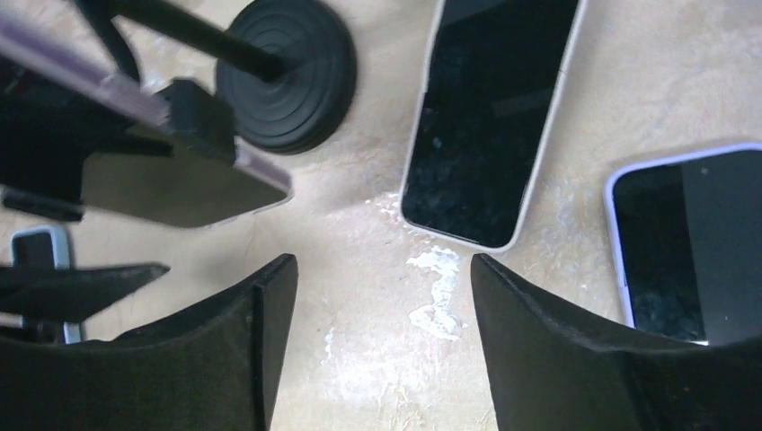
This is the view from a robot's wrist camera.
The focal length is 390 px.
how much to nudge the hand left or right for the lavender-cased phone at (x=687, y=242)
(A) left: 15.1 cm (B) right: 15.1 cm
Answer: (B)
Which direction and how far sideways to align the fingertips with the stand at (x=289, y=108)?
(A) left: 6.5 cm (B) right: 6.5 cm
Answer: (A)
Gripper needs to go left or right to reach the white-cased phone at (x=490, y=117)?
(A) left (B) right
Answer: (B)
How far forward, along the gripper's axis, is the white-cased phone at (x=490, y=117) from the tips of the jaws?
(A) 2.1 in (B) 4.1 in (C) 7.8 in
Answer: (B)
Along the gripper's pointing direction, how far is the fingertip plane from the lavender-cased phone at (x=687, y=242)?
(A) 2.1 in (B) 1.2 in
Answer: (B)
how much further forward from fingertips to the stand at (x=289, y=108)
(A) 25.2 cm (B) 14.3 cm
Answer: (B)
